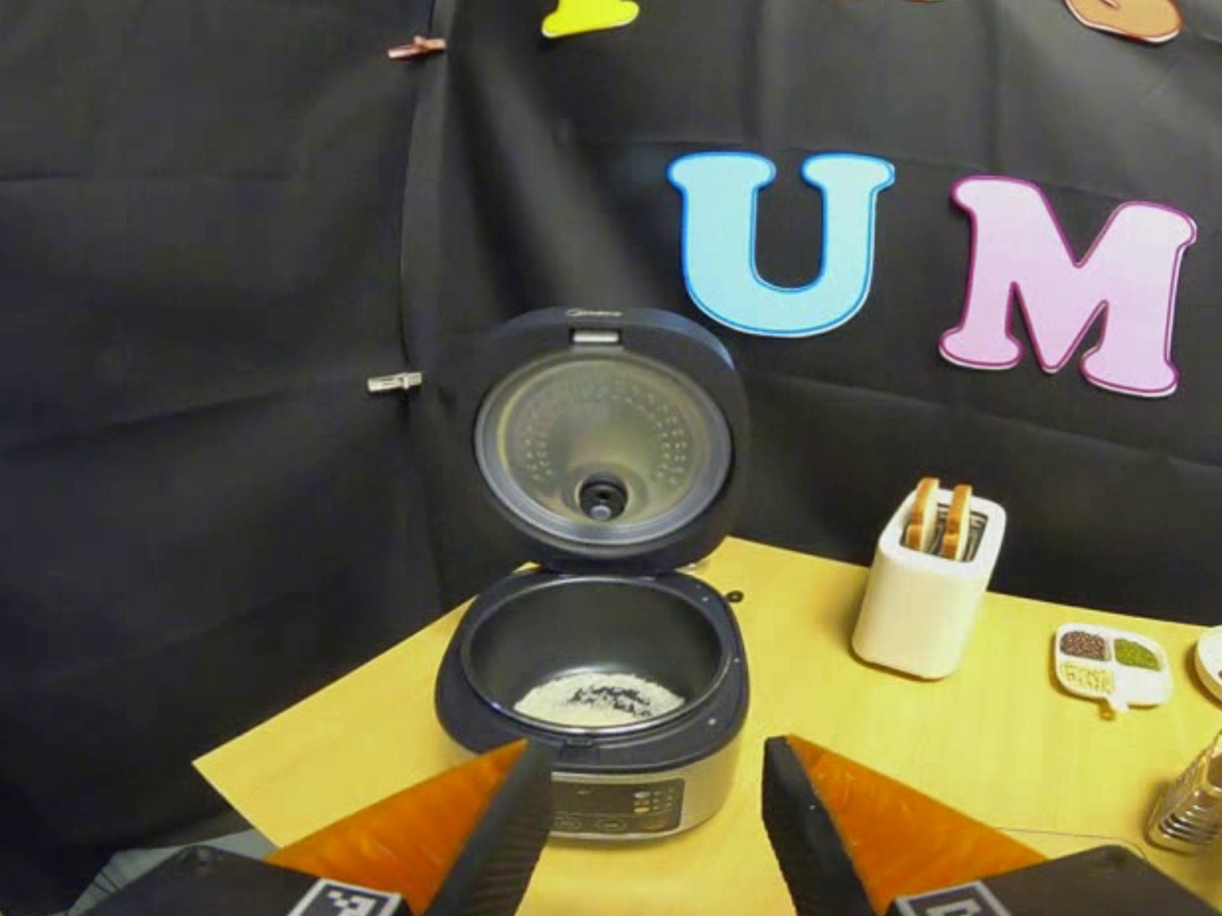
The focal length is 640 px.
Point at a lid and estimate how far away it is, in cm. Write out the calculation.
Pixel: (607, 387)
Endpoints: (473, 437), (739, 443)
Apparent span = sqrt((739 - 473)^2 + (443 - 437)^2) = 266 px
Real span: about 21.0 cm
Distance = focal length * real span / apparent span = 640 * 21.0 / 266 = 50.5 cm
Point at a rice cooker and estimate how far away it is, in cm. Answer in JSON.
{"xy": [597, 670], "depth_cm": 54.3}
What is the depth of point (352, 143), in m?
0.855
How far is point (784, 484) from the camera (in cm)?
98.1
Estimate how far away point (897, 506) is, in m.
0.918
